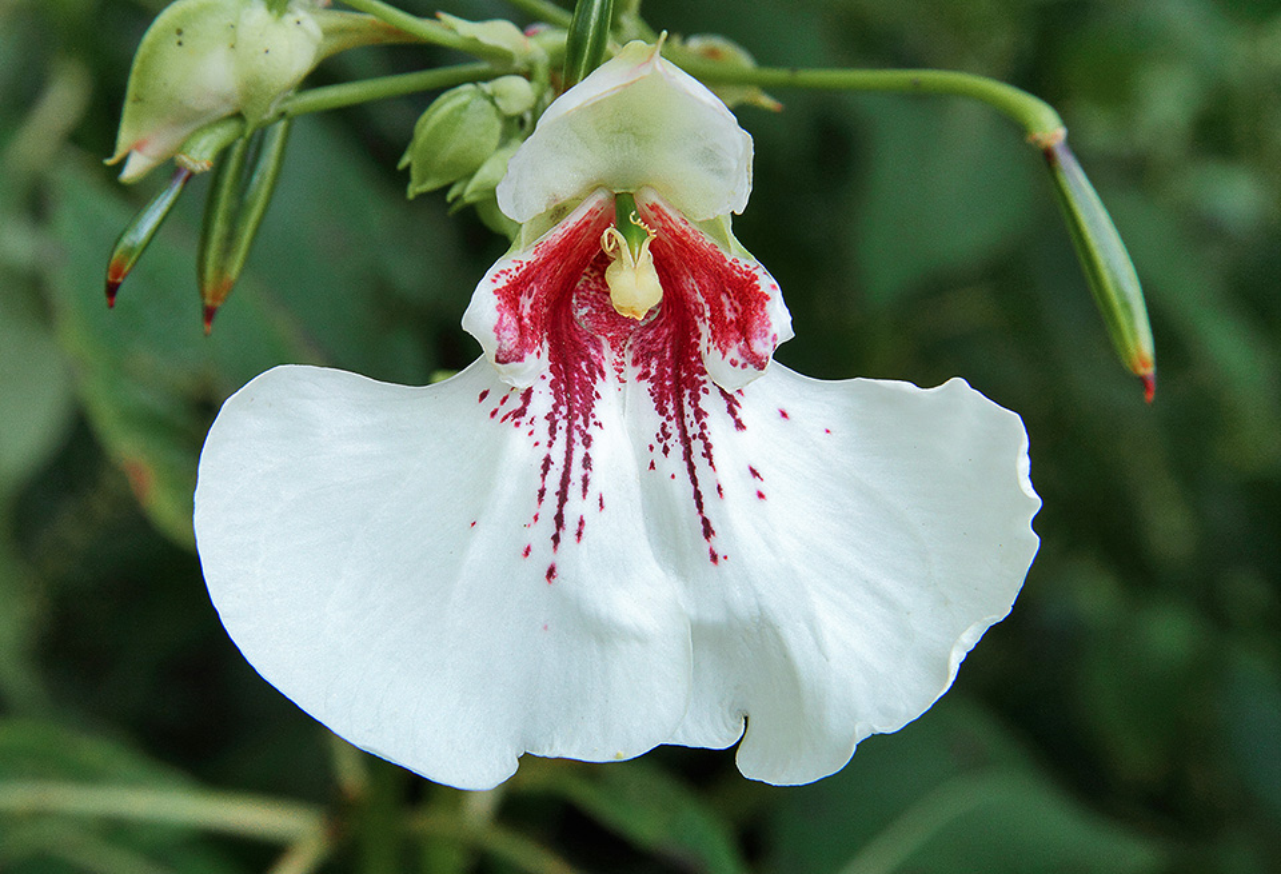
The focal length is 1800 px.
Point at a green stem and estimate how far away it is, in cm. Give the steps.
Position in the image: (890, 82)
Opposite edges: (677, 60), (1053, 108)
Size in the image = sqrt((1053 - 677)^2 + (108 - 60)^2) = 379 px
Physical size: about 1.9 cm
Distance from the camera = focal length * physical size / size in the image = 1800 * 1.9 / 379 = 9.0 cm
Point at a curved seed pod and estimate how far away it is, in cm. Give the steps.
Position in the image: (236, 214)
Opposite edges: (204, 331), (276, 123)
Size in the image = sqrt((276 - 204)^2 + (331 - 123)^2) = 220 px
Physical size: about 1.1 cm
Distance from the camera = focal length * physical size / size in the image = 1800 * 1.1 / 220 = 9.0 cm
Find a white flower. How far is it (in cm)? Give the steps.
Position in the image: (615, 498)
Opposite edges: (202, 525), (1022, 465)
Size in the image = sqrt((1022 - 202)^2 + (525 - 465)^2) = 822 px
Physical size: about 4.1 cm
Distance from the camera = focal length * physical size / size in the image = 1800 * 4.1 / 822 = 9.0 cm
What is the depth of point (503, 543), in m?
0.09
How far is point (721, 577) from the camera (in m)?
0.09
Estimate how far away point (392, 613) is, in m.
0.09
